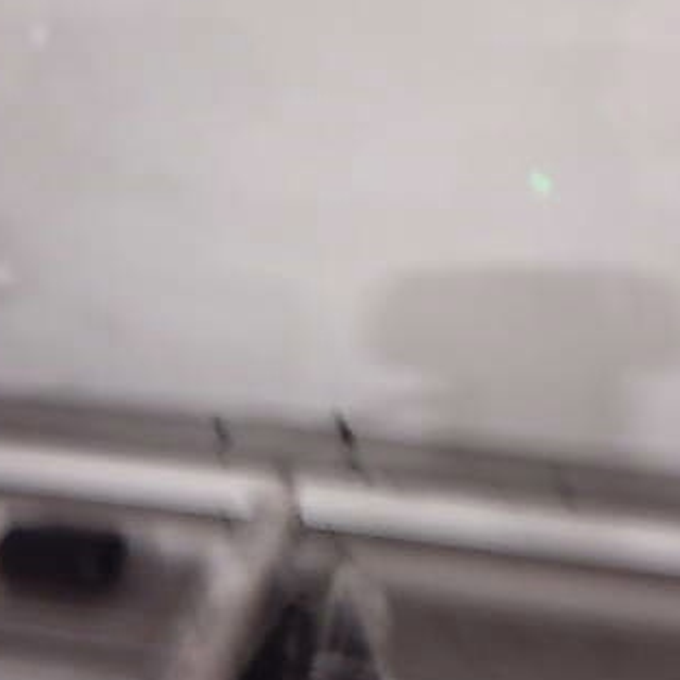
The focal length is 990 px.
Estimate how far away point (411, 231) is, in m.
0.26
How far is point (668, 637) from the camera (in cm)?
27.3
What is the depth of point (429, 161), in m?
0.25
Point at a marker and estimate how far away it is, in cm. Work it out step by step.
Location: (64, 557)
Opposite edges: (61, 524), (61, 602)
Apparent span = 602 − 524 = 78 px
True span ≈ 2.2 cm
Distance = focal length × true span / apparent span = 990 × 2.2 / 78 = 27.9 cm
